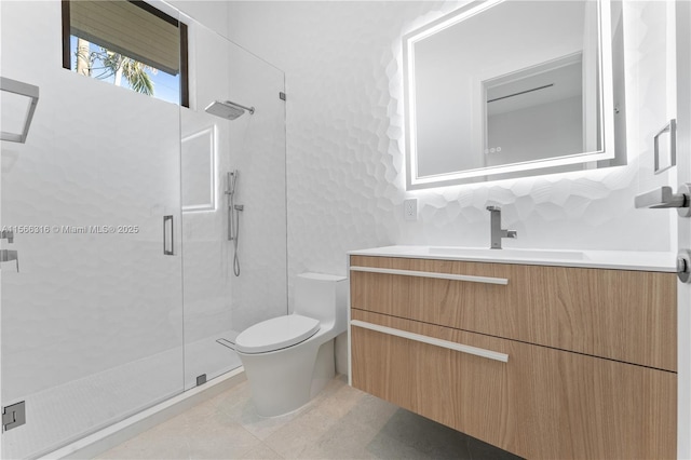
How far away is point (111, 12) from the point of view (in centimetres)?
206

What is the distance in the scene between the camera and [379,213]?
1.80 meters

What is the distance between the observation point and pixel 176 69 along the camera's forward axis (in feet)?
7.47

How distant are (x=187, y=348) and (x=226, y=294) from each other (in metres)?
0.43

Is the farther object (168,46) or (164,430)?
(168,46)

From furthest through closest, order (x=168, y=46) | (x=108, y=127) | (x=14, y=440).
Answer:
1. (x=168, y=46)
2. (x=108, y=127)
3. (x=14, y=440)

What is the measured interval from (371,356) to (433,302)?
15.6 inches

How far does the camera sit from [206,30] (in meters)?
2.23

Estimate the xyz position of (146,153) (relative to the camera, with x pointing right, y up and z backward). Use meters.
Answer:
(-1.37, 0.52, -2.09)

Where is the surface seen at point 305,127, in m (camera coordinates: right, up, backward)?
(-0.29, 0.72, -2.16)

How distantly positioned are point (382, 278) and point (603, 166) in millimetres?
967

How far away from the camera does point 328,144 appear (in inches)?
79.8

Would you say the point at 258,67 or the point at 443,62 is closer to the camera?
the point at 443,62

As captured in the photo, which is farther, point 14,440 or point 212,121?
point 212,121

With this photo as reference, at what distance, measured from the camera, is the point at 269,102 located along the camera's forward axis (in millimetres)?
2275

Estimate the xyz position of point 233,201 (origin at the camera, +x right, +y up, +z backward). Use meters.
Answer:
(-0.84, 0.21, -2.29)

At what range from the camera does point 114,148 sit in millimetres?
1974

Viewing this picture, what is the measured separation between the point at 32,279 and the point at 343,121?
1975mm

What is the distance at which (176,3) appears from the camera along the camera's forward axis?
233 centimetres

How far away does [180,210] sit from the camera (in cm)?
204

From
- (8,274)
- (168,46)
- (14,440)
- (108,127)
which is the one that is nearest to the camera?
(14,440)

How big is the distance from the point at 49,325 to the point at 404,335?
199 centimetres

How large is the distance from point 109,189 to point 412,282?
1980mm
